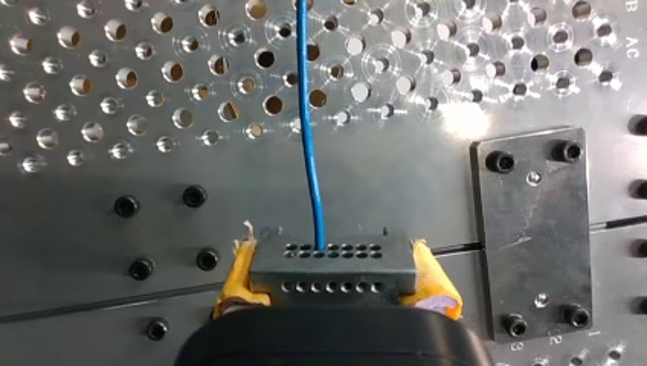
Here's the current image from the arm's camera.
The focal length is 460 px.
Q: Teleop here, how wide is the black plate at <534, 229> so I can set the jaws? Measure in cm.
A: 5.2
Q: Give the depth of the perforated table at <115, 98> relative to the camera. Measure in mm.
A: 201
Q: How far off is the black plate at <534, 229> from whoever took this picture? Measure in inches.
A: 8.5
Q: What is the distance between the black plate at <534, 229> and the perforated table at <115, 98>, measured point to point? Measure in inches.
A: 7.8
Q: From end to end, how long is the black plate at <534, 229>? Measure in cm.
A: 10.1
